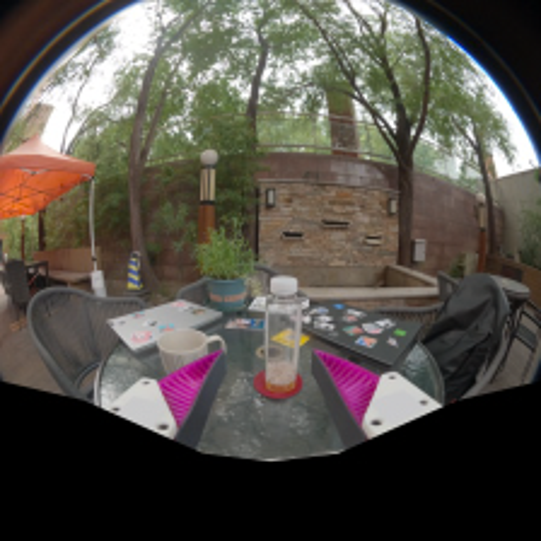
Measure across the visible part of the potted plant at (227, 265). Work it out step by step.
Actual size: about 27.0 cm
Opposite edges: (214, 229), (241, 304)
Size in the image = sqrt((241 - 214)^2 + (304 - 229)^2) = 80 px
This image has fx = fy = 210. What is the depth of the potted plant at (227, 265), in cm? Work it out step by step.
Distance = focal length * actual size / size in the image = 210 * 27.0 / 80 = 70.9 cm
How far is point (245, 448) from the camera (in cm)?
19.8
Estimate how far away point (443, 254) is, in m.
3.08
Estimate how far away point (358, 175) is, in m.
2.97
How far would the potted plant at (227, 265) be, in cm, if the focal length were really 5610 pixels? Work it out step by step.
Distance = focal length * actual size / size in the image = 5610 * 27.0 / 80 = 1893.4 cm
